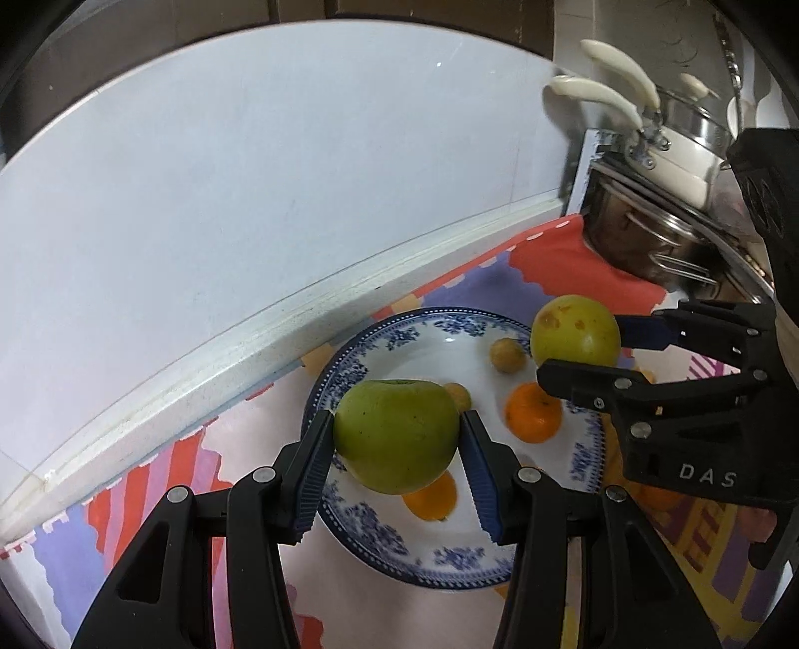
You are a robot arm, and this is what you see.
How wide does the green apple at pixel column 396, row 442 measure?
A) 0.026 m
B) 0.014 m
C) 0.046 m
C)
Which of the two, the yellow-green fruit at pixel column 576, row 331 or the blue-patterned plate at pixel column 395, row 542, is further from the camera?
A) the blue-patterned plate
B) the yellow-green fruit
A)
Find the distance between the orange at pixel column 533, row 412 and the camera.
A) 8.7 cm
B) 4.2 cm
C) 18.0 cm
C)
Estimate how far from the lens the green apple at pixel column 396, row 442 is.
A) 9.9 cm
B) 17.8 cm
A)
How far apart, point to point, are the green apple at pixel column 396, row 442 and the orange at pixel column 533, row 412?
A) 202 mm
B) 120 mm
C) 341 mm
B)
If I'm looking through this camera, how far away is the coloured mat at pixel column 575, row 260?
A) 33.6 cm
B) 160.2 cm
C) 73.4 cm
A)
